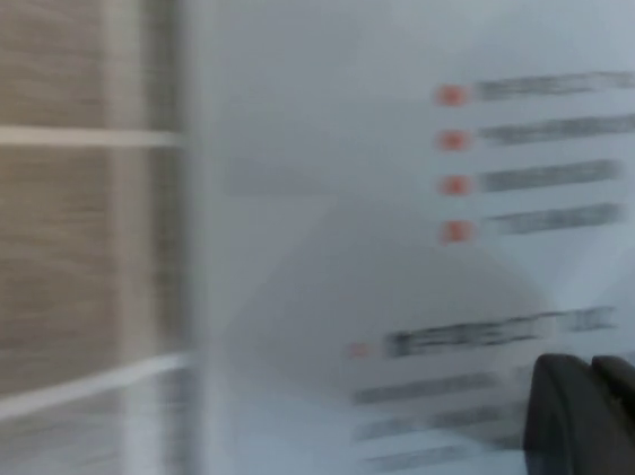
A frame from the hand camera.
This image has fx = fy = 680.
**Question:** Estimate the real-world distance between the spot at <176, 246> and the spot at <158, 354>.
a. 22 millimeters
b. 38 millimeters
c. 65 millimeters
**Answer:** a

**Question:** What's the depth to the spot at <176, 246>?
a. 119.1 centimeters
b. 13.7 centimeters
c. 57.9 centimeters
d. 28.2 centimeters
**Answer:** b

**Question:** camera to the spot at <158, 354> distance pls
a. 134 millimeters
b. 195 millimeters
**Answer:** a

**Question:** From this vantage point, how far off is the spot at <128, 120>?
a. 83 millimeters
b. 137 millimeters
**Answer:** b

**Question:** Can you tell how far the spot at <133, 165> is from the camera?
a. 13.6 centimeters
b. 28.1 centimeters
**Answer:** a

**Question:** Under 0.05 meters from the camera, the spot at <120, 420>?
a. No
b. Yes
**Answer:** a

